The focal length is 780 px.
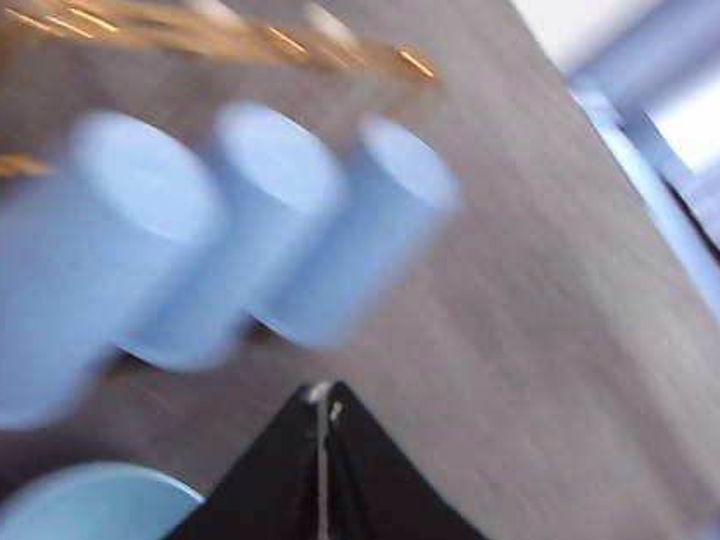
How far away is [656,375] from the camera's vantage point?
0.769 metres

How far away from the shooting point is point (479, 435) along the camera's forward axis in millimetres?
556

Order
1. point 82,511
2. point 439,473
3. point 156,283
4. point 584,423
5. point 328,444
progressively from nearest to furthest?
point 328,444 < point 156,283 < point 82,511 < point 439,473 < point 584,423

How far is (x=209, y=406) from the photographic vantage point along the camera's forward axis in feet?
1.385

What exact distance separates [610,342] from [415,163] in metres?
0.425

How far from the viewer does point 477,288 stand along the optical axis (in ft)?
2.131

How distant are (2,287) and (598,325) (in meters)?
0.593

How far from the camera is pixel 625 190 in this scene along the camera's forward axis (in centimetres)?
96.9

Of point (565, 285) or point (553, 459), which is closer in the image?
point (553, 459)

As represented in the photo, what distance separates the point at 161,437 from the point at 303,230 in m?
0.140

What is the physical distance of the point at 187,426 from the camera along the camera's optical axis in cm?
40.7

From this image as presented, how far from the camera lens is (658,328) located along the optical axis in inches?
32.44

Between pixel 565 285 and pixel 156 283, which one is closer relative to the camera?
pixel 156 283

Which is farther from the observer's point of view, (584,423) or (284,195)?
(584,423)

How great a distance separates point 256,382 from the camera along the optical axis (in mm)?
451

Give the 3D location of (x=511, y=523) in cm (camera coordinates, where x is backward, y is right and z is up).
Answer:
(-53.2, 9.9, -16.6)

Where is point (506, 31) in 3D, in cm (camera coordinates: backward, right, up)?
(-99.8, 18.8, 30.5)

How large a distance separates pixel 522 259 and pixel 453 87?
21.2cm

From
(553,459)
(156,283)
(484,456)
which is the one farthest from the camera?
(553,459)

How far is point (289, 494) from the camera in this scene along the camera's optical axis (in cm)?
8.9

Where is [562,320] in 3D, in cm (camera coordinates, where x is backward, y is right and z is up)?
(-71.0, 17.9, -4.4)

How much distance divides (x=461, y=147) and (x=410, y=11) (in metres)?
0.190

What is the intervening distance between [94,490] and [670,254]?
0.803 m
